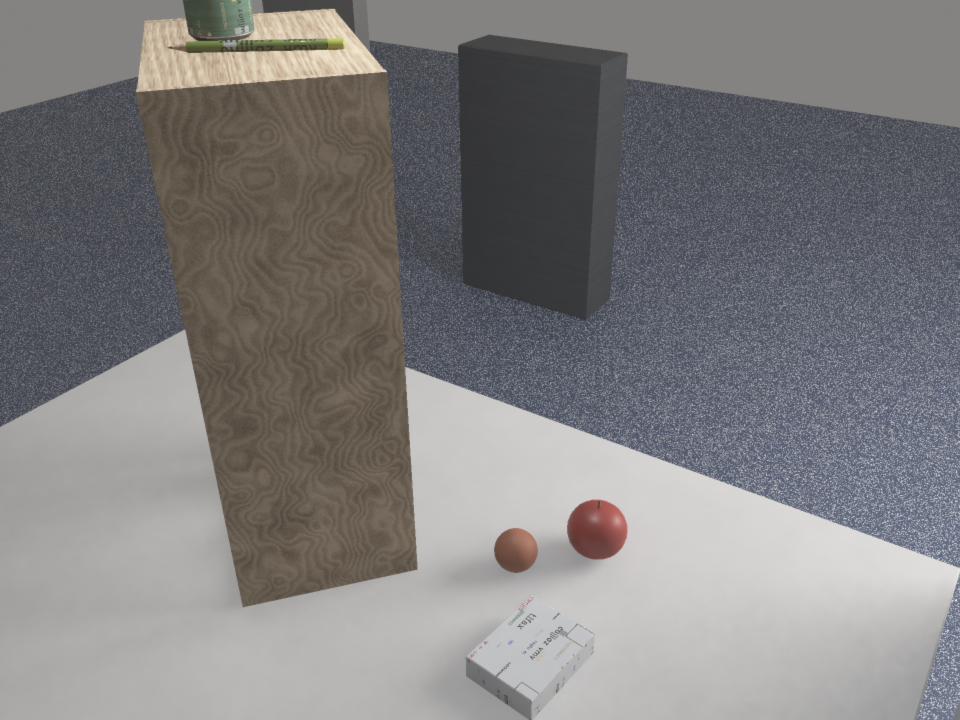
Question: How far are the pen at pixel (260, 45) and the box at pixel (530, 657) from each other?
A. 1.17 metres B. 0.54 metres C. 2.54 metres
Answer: B

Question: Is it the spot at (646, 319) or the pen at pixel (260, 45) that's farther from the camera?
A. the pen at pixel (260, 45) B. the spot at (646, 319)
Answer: B

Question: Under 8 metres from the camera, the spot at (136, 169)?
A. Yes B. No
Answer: A

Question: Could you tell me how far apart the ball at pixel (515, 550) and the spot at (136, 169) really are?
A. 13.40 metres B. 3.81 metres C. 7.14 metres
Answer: B

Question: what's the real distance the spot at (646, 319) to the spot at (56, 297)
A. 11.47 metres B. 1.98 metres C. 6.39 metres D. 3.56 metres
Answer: B

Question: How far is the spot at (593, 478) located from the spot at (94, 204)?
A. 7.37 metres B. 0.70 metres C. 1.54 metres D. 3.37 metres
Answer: D

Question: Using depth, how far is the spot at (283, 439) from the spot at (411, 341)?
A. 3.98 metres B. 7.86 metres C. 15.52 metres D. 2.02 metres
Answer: D

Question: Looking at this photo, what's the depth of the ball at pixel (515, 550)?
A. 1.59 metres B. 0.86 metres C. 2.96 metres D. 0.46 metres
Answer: B

